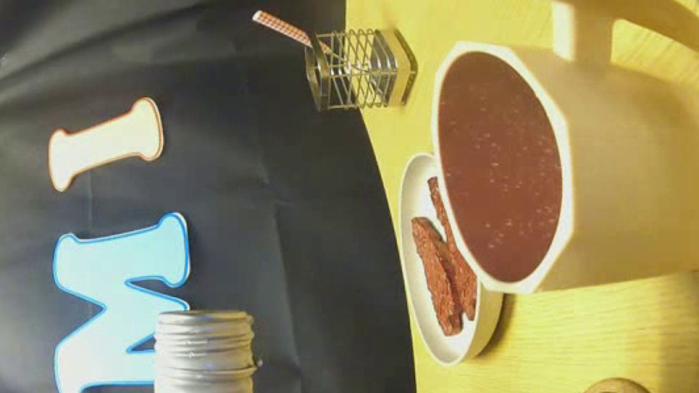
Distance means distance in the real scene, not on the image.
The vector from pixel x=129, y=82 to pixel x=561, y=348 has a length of 97.1 cm.
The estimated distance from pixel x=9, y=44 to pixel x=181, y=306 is 92.4 cm.
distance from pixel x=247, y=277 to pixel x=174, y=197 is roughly 22.3 cm
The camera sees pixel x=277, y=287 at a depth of 64.4 cm.
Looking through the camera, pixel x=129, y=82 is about 87.1 cm away.
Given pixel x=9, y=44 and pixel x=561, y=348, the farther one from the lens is pixel x=9, y=44.
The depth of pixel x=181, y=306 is 62.9 cm.
